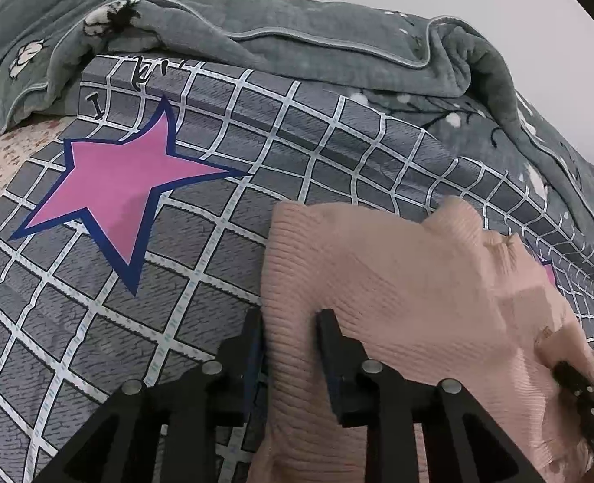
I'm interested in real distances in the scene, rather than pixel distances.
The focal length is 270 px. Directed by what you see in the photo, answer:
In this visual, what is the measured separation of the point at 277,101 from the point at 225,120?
0.05m

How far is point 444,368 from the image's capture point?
0.394 feet

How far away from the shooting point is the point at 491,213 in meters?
0.26

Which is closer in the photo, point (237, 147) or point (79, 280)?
point (79, 280)

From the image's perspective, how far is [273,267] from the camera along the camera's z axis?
126 mm

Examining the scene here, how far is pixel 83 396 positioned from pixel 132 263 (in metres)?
0.07

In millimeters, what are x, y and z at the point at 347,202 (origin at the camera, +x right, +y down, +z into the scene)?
(40, -31, 207)

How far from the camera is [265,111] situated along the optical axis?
0.668ft

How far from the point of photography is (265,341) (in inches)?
4.19

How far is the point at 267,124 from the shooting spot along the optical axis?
21.2 cm

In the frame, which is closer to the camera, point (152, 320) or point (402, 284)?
point (152, 320)

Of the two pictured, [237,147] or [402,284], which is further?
[237,147]

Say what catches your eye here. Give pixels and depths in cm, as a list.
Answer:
- pink knit sweater (400,285): 14.7 cm
- rumpled grey-green blanket (292,47): 21.3 cm
- grey checked bedspread (76,337): 8.7 cm

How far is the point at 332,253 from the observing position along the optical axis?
13.9cm

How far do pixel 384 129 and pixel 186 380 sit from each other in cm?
23.6

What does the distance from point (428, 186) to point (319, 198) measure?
0.13 meters

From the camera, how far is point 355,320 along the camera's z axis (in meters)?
0.12

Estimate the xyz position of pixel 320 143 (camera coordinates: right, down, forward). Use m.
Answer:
(0.021, -0.086, 0.223)
